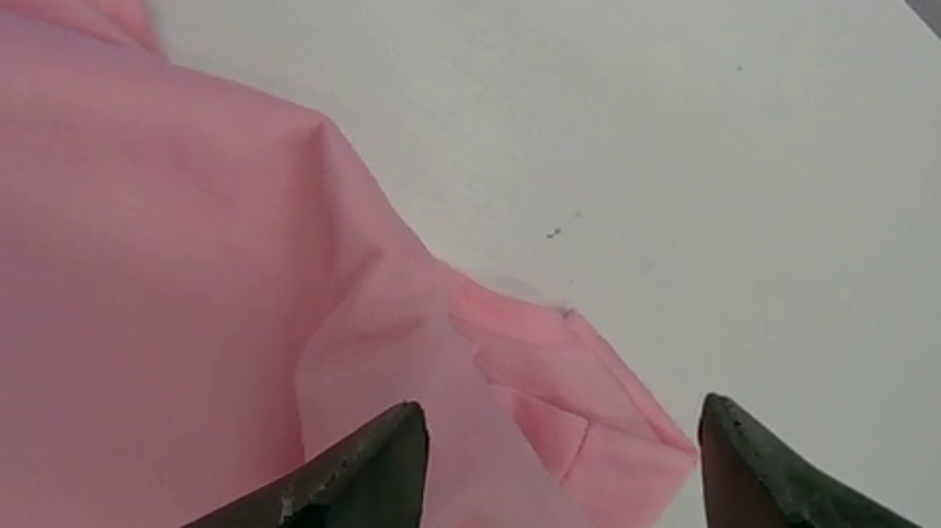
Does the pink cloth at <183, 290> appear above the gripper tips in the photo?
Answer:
Yes.
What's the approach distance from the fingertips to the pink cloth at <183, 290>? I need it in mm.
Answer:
Something like 72 mm.
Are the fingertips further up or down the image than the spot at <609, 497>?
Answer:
The fingertips are further up in the image.
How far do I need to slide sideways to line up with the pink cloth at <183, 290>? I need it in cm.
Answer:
Roughly 11.0 cm left.
